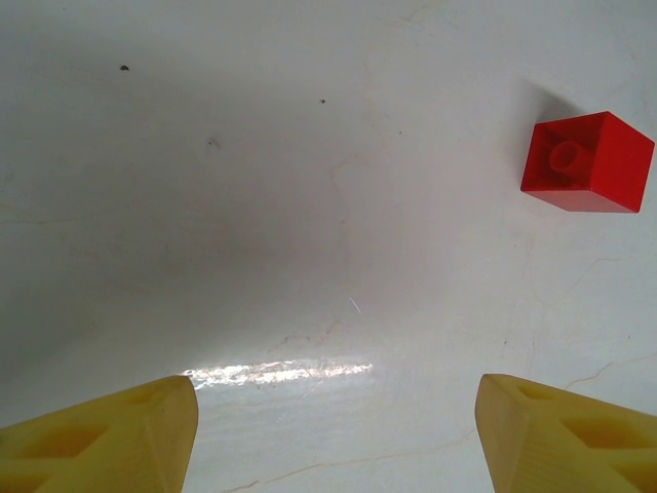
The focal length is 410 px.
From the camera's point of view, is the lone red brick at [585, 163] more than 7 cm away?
yes
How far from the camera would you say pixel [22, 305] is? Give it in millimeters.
102 mm
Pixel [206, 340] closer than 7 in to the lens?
yes
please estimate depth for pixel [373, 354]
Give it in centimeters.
15.4 cm
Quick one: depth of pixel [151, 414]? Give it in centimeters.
7.4 cm
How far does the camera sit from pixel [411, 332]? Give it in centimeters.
16.1 cm
